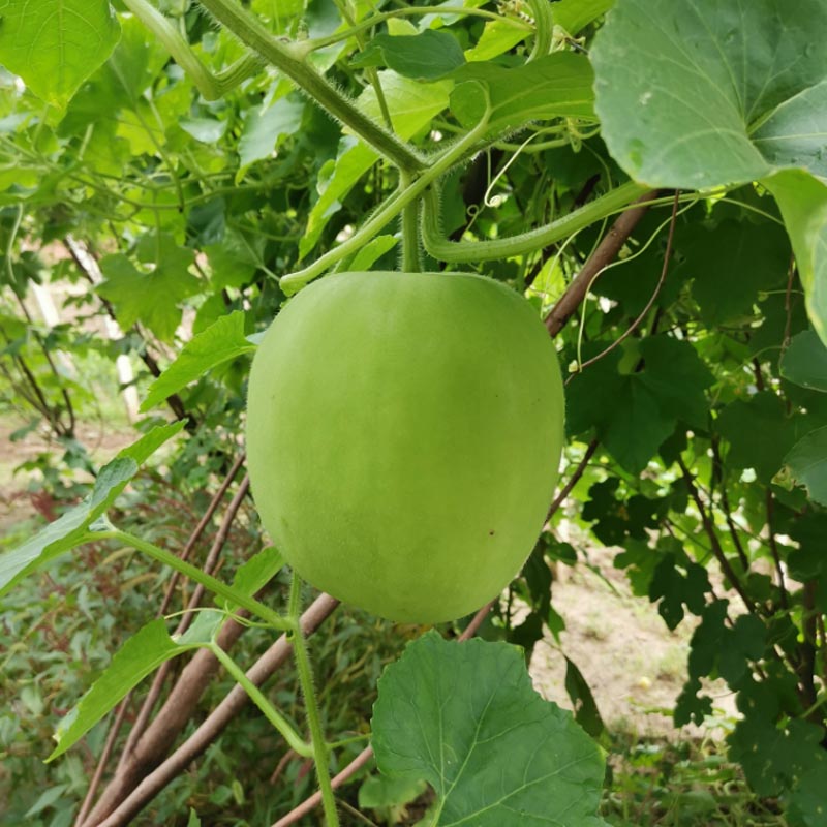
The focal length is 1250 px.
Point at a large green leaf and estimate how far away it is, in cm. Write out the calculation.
Pixel: (123, 678)
Edge pixels: (47, 759), (218, 612)
Size in the image = √((218 − 47)² + (759 − 612)²) = 225 px
Physical size ≈ 15.0 cm
Distance from the camera = focal length × physical size / size in the image = 1250 × 15.0 / 225 = 83.3 cm
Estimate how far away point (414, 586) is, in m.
0.635
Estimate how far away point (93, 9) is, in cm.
66.1
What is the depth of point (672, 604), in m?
1.446
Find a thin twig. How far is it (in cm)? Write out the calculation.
Pixel: (195, 596)
Edge pixels: (121, 764), (242, 454)
Size in the image = √((242 − 121)² + (764 − 454)²) = 333 px
Physical size ≈ 31.2 cm
Distance from the camera = focal length × physical size / size in the image = 1250 × 31.2 / 333 = 117.1 cm
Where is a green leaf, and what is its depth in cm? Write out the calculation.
Pixel: (361, 156)
Edge pixels: (299, 249), (446, 80)
Size in the image = √((446 − 299)² + (249 − 80)²) = 224 px
Physical size ≈ 14.9 cm
Distance from the camera = focal length × physical size / size in the image = 1250 × 14.9 / 224 = 83.1 cm
